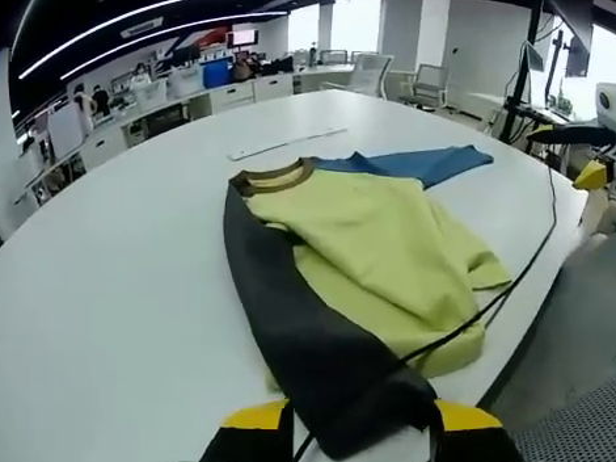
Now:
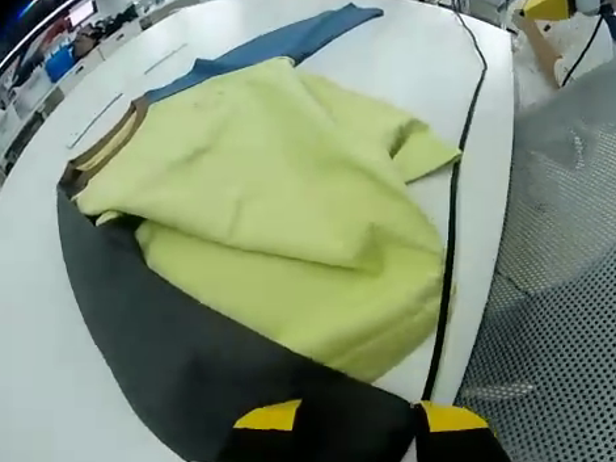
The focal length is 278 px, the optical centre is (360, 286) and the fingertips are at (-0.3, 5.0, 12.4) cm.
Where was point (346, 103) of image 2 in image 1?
[451, 228]
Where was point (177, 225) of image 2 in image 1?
[328, 257]
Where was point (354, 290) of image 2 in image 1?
[424, 333]
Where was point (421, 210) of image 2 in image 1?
[477, 303]
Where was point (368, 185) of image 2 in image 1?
[452, 280]
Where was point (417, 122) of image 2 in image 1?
[492, 256]
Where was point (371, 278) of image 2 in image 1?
[435, 330]
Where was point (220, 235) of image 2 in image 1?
[354, 275]
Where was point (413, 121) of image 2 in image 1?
[490, 254]
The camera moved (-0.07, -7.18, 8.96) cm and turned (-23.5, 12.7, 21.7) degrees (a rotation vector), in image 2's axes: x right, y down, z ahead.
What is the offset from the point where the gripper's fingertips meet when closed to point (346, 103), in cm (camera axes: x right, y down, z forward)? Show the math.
In image 1: (451, 228)
Lens distortion: too large to triangulate
Depth ≈ 20.4 cm
Right of the camera ≈ -1.2 cm
Down from the camera ≈ -15.9 cm
Offset = (right, down, depth) − fingertips = (-1.2, -15.9, 20.4) − (-0.3, 5.0, 12.4) = (-0.9, -20.9, 8.0) cm
If I closed now, would that point be between the fingertips? no
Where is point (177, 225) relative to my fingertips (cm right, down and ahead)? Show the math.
In image 1: (328, 257)
Lens distortion: too large to triangulate
Depth ≈ 14.8 cm
Right of the camera ≈ -11.8 cm
Down from the camera ≈ -3.9 cm
Offset = (right, down, depth) − fingertips = (-11.8, -3.9, 14.8) − (-0.3, 5.0, 12.4) = (-11.5, -8.9, 2.4) cm
If I closed now, would that point be between the fingertips? no
